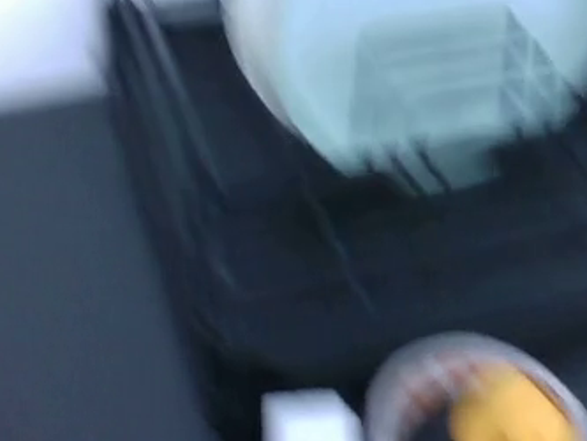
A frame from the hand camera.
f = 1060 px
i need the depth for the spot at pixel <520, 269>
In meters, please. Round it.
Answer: 0.53 m
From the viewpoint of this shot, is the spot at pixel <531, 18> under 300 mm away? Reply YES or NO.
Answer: NO
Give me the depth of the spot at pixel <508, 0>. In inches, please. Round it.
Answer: 22 in
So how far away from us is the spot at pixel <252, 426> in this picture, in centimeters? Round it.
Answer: 49 cm
